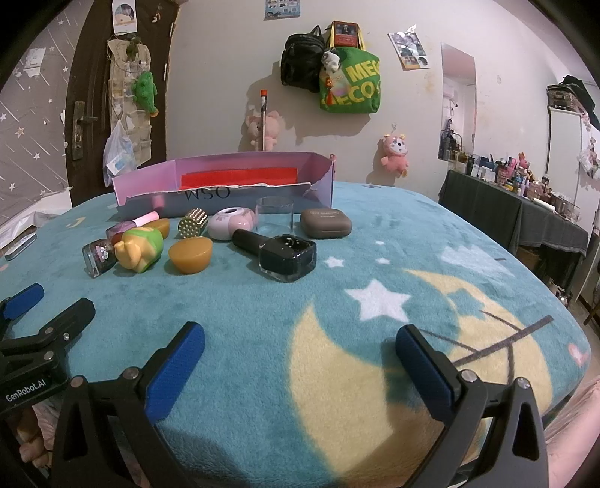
Give me the range from the camera to the surface at x=208, y=314. (in centimeters) Digits only.
=> 12.7
Is the surface at x=386, y=349 less than 6 cm away from where the picture was taken? Return a boolean.
=> False
How far would I have to move to get from the surface at x=231, y=101 to the surface at x=208, y=314 in a straight line, in centimeters? Digits only.
=> 139.4
Could you check which is nearer to the camera, the surface at x=461, y=342 or the surface at x=231, y=101?
=> surface at x=461, y=342
